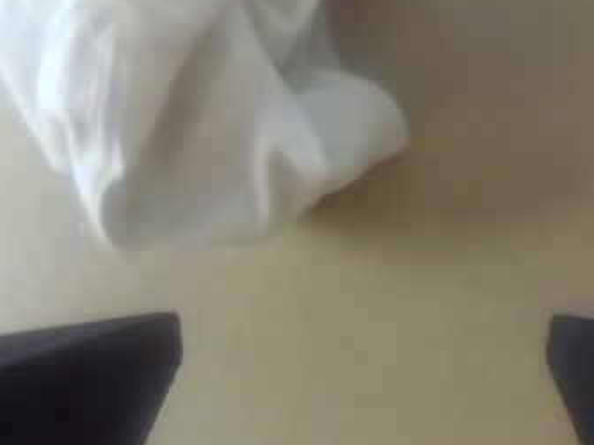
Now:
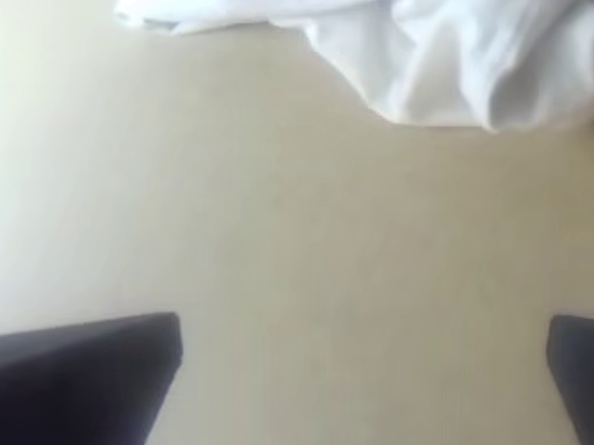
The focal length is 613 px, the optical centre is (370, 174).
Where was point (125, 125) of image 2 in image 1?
out of view
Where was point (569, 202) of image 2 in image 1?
[255, 364]
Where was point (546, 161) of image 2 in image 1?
[240, 305]
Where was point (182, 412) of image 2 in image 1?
out of view
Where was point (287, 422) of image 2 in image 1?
out of view
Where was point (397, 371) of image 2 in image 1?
out of view
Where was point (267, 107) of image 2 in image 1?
out of view
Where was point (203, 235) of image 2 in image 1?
out of view
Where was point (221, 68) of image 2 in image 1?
out of view
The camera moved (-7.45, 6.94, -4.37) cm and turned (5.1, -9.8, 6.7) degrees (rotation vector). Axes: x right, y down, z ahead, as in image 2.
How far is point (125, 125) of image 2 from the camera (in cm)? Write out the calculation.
Match in image 1: out of view, so can't triangulate
Estimated depth ≈ 31.6 cm
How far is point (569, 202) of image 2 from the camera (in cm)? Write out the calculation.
Match in image 1: (255, 364)
Lens distortion: too large to triangulate
Estimated depth ≈ 23.0 cm
